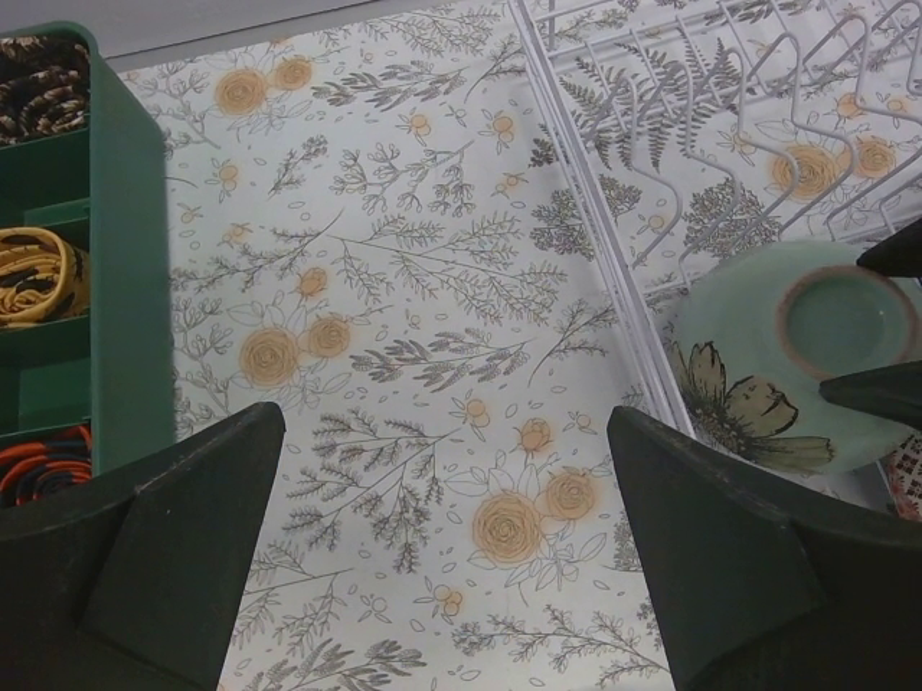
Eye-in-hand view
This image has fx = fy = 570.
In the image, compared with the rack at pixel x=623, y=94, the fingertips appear lower.
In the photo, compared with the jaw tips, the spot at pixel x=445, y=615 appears lower.
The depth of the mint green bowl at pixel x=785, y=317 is 23.9 centimeters.
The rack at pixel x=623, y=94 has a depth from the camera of 37.9 centimeters.
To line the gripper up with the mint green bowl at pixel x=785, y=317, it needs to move 14.4 centimeters right.
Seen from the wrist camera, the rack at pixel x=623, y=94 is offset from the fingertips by 11.7 centimeters right.
